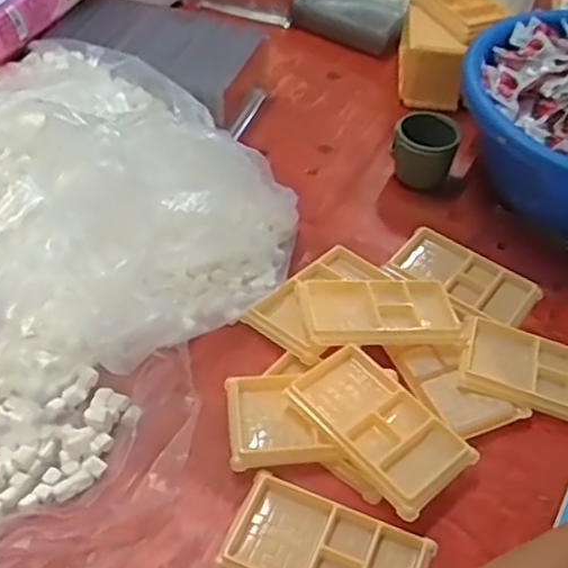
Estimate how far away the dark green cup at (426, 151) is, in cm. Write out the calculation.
Opposite edges: (426, 111), (426, 192)
True span ≈ 8.7 cm
Span in the image = 192 - 111 = 81 px
Focal length ≈ 720 px
Depth = focal length · true span / span in the image = 720 · 8.7 / 81 = 77.3 cm
